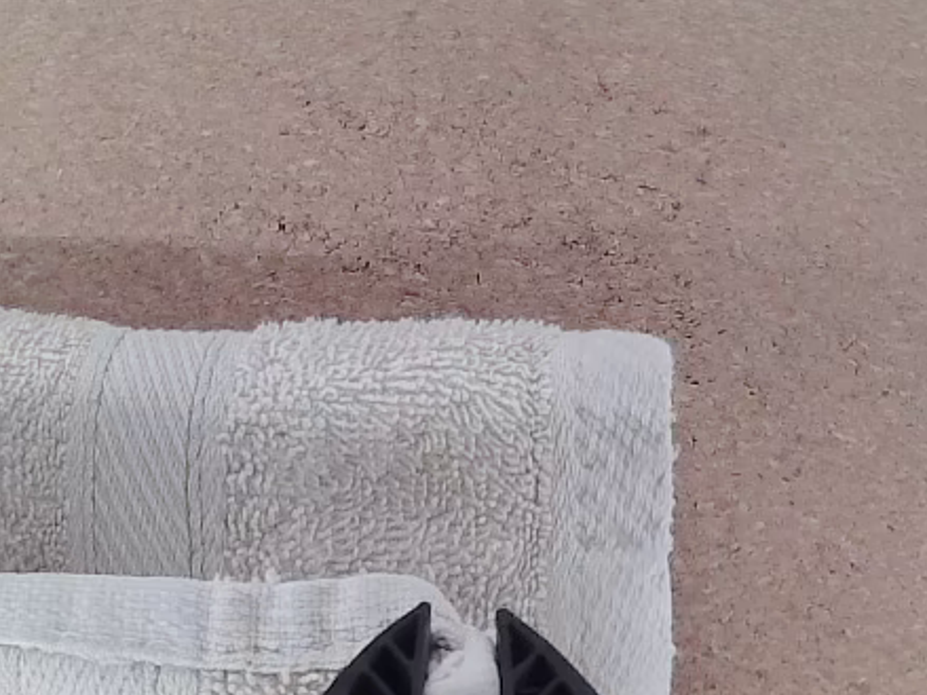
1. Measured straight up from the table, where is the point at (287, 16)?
0.0 cm
